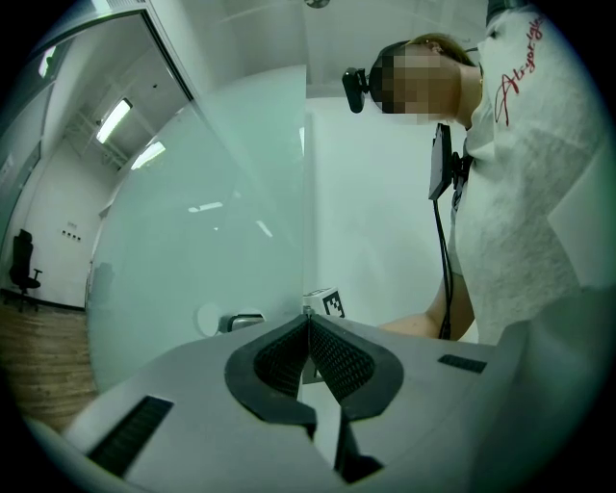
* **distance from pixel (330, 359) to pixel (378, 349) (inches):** 1.4
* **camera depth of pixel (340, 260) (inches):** 20.1
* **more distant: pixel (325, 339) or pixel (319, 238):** pixel (319, 238)
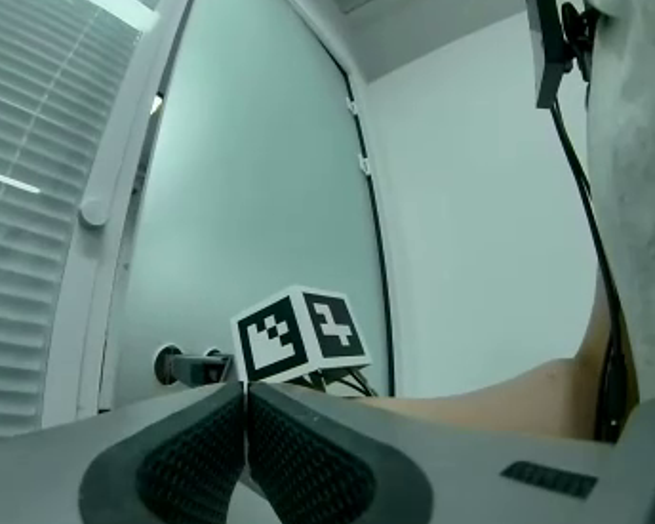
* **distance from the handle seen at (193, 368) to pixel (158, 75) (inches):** 16.7
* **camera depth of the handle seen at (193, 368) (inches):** 9.9
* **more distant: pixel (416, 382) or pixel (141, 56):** pixel (416, 382)
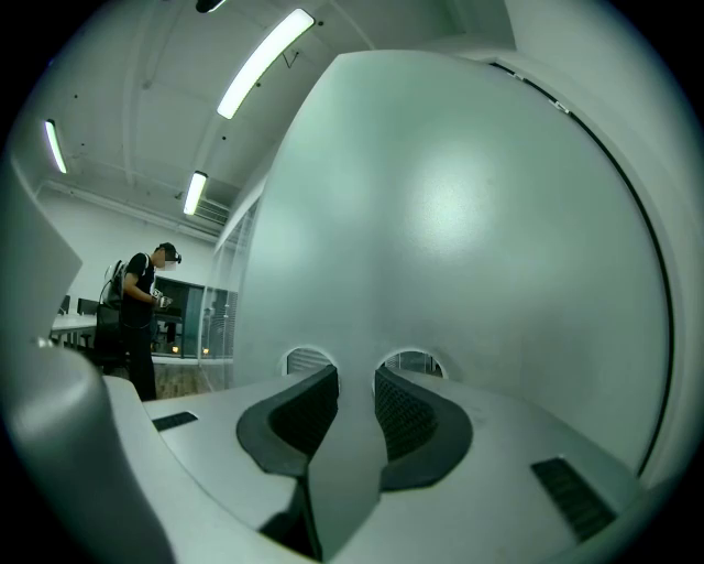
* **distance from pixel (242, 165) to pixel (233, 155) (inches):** 9.8
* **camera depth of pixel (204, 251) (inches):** 123.0
